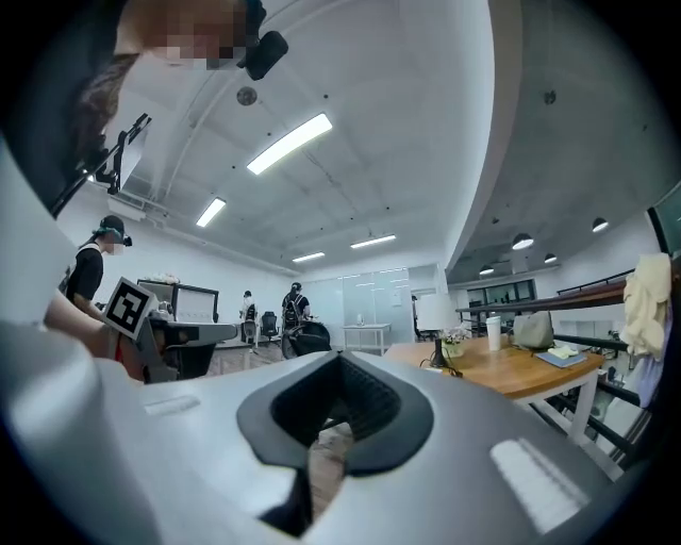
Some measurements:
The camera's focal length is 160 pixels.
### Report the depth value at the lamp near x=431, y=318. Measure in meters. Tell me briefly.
About 0.67 m from the camera.

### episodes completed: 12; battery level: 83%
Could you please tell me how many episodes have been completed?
12 episodes

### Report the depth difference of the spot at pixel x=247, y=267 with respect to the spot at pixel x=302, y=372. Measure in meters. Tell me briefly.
Roughly 4.86 m farther from the camera.

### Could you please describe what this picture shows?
A fisheye view past a grey and black gripper shows a bright, white-walled room with several people, ceiling lights and a wooden table holding a lamp, a cup and a bag.

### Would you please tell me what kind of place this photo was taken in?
It appears to be a large indoor workspace, such as an office or lab.

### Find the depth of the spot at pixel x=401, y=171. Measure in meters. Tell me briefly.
Looks like 2.86 m.

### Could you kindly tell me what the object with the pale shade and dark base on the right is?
It is a table lamp.

